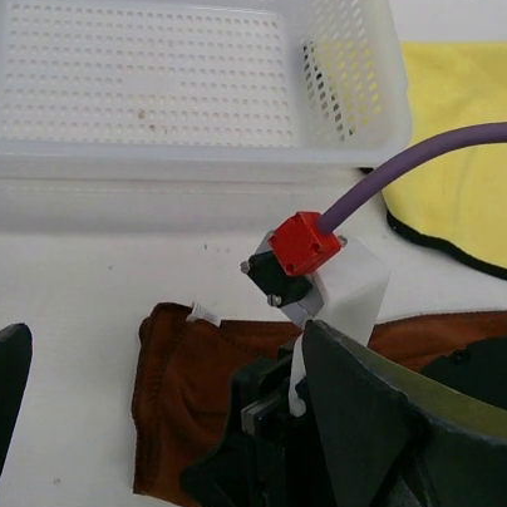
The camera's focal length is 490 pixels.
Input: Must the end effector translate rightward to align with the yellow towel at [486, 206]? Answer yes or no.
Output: yes
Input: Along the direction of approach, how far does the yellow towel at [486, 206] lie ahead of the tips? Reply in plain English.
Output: For the fingertips to be even with the yellow towel at [486, 206], the arm must advance 10 in.
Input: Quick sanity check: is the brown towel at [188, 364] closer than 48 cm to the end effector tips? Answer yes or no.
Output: yes
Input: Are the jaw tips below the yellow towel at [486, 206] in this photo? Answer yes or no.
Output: Yes.
